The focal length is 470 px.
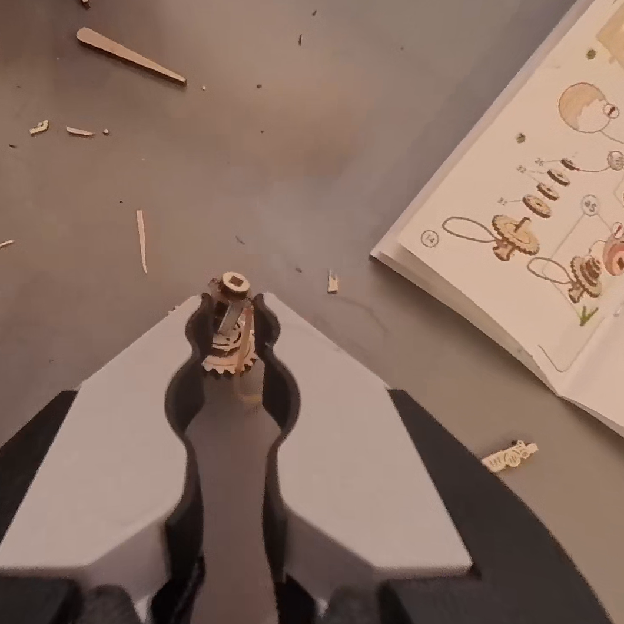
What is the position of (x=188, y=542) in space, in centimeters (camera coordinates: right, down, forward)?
(-2.0, 3.6, 6.9)

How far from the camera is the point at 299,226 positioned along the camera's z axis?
0.198 meters

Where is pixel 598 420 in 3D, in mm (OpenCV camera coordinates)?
(101, 41, 191)

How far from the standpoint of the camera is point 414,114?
0.220 metres

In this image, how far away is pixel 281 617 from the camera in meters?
0.158

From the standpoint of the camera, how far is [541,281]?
7.51 inches

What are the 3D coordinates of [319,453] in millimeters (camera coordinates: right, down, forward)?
(0, 25, 80)

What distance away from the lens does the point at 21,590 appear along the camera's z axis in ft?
0.172

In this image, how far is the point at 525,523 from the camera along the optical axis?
0.074 meters

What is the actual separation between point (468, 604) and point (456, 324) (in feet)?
0.472

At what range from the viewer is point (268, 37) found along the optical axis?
8.65 inches

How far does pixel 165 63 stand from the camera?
20.8 cm

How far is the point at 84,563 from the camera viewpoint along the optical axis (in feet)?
0.186
